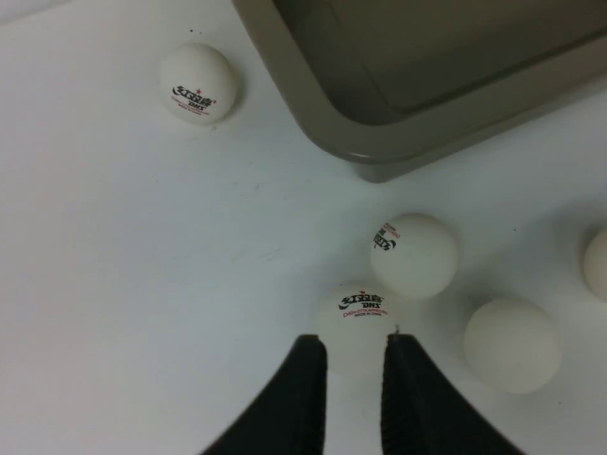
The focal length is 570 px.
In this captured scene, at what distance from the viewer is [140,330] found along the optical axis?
0.892 ft

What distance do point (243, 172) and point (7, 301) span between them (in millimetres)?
127

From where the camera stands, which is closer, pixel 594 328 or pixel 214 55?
pixel 594 328

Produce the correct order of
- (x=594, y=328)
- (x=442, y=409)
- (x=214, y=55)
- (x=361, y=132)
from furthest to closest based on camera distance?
(x=214, y=55) > (x=594, y=328) > (x=361, y=132) > (x=442, y=409)

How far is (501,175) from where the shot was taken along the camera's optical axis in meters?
0.29

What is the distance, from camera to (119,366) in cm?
26.6

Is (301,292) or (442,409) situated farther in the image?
(301,292)

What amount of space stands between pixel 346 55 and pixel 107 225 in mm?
161

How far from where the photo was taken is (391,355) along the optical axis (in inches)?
4.08

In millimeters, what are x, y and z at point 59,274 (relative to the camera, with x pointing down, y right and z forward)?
(23, -117, 286)

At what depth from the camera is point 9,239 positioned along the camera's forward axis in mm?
295

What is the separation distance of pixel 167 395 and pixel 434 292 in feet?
0.42

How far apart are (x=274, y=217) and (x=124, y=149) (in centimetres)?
9.1

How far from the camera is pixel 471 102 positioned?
203 millimetres

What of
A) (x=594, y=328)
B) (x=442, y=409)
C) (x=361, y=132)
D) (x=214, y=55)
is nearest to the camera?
(x=442, y=409)

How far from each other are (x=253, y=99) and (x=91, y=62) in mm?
97

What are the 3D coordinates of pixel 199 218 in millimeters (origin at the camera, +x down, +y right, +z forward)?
(-5, -52, 293)

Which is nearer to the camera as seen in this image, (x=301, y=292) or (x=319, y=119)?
(x=319, y=119)

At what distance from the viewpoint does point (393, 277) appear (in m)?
0.24

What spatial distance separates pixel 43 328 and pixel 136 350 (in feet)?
0.15

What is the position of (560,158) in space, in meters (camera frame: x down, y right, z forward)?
(-0.036, 0.134, 0.291)

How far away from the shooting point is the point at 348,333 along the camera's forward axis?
0.23 meters

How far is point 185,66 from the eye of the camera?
284 millimetres
